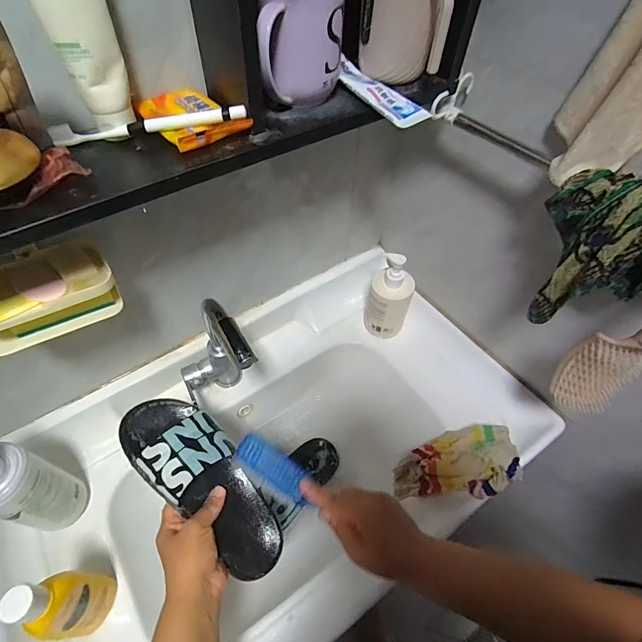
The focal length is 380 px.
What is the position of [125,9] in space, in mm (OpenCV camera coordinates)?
(-172, -273, 334)

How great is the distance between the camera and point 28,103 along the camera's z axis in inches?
12.63

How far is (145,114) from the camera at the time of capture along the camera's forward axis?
37.5 cm

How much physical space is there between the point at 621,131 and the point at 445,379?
1.469 ft

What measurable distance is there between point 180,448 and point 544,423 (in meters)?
0.567

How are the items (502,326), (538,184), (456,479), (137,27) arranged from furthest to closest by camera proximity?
(502,326) → (456,479) → (538,184) → (137,27)

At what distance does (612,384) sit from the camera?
47.4cm

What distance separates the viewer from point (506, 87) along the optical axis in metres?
0.489

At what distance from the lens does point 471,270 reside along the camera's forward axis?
66.8 centimetres

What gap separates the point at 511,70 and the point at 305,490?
551mm

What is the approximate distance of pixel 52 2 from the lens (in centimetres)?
28.6

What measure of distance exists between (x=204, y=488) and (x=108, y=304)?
0.795 ft

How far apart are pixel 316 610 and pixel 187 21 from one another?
0.687 m

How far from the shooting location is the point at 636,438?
570 mm

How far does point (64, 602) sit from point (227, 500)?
19.8 centimetres

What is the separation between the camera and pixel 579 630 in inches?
12.84

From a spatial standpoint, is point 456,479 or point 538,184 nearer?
point 538,184

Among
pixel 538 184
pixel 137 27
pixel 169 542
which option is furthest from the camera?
pixel 538 184

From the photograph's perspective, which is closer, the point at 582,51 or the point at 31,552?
the point at 582,51

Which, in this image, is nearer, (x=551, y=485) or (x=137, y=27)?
(x=137, y=27)

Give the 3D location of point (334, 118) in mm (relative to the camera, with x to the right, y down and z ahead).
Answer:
(13, -206, 395)

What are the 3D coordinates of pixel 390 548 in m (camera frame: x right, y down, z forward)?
(0.070, 0.233, 0.391)

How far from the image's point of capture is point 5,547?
0.513m
